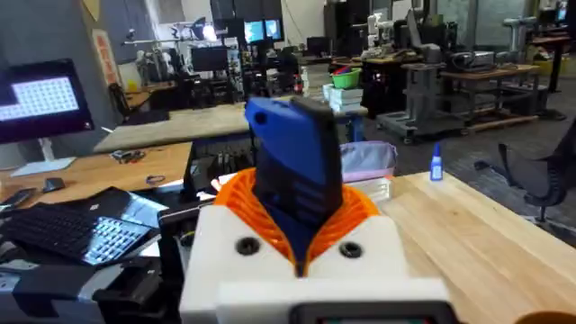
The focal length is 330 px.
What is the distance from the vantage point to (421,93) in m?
4.158

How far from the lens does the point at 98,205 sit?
97.3 centimetres

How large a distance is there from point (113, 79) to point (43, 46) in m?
0.611

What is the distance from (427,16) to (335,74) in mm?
3194

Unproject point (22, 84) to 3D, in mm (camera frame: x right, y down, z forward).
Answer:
(-1310, -356, 1596)

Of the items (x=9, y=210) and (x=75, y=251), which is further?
(x=9, y=210)

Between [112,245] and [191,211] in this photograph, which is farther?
[112,245]

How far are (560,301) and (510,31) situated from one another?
201.78 inches

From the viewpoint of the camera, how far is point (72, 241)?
0.788 m

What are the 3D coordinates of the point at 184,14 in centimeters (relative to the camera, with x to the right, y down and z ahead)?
(-195.7, -258.8, 596.7)

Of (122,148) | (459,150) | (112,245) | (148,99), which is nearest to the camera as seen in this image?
(112,245)

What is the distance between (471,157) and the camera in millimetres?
3402

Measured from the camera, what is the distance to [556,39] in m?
4.630

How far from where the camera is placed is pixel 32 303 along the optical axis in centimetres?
35.8

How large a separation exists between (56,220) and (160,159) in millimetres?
843

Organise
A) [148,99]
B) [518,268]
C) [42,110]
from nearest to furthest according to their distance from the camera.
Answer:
[518,268]
[42,110]
[148,99]

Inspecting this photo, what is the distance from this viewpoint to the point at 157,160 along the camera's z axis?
1.685 m

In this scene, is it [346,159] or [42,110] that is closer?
[346,159]

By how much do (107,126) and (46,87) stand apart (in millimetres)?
1284

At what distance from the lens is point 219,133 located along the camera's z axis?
216.2cm

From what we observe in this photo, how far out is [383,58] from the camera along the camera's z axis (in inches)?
195.42

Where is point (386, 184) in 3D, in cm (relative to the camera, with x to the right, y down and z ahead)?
(26.2, 7.6, 91.3)

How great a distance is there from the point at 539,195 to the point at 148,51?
18.707 ft
